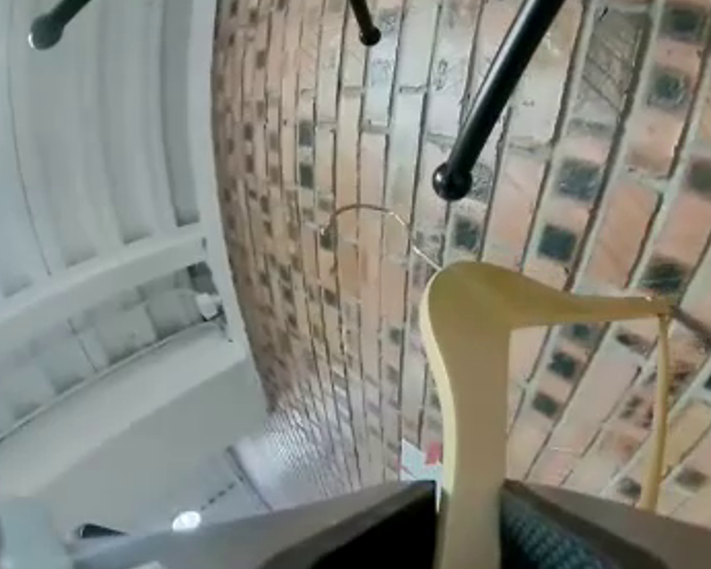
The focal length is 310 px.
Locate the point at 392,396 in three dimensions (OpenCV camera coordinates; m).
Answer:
(0.072, 0.243, 0.655)

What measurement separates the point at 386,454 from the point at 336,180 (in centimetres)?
69.0

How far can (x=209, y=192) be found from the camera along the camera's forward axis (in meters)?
1.077

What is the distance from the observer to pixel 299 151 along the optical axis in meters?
0.621

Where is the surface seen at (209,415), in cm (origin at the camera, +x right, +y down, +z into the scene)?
(-64.0, 51.8, 127.9)

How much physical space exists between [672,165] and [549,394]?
33.1cm

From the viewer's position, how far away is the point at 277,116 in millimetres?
649

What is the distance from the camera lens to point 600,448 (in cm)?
31.2

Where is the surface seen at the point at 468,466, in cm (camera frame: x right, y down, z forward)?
(3.6, 6.4, 9.2)

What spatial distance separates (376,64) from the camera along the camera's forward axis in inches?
16.87

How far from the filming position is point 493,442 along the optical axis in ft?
0.314

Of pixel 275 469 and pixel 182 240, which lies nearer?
pixel 182 240

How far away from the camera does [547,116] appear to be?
275mm

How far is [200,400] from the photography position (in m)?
1.240

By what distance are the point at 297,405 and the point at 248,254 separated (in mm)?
556

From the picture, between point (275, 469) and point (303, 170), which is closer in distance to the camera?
point (303, 170)

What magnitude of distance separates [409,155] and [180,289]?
4.390ft

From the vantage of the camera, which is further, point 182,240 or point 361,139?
point 182,240

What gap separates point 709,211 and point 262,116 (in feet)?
2.602

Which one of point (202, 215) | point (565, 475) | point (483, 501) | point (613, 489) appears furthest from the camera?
point (202, 215)

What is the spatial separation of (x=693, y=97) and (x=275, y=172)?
2.365ft

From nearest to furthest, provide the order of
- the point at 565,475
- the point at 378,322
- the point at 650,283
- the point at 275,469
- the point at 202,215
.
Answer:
1. the point at 650,283
2. the point at 565,475
3. the point at 378,322
4. the point at 202,215
5. the point at 275,469

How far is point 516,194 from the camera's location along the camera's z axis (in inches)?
12.90
